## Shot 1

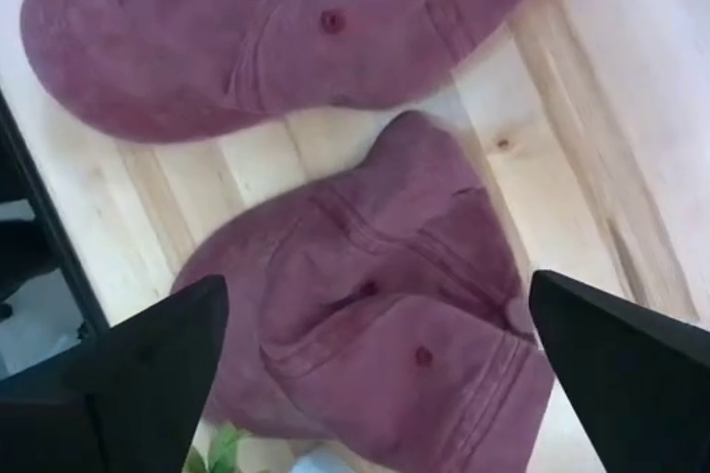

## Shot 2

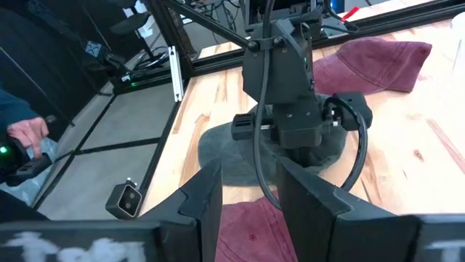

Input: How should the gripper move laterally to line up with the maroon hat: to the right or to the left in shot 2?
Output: right
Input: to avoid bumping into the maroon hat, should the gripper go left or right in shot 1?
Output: right
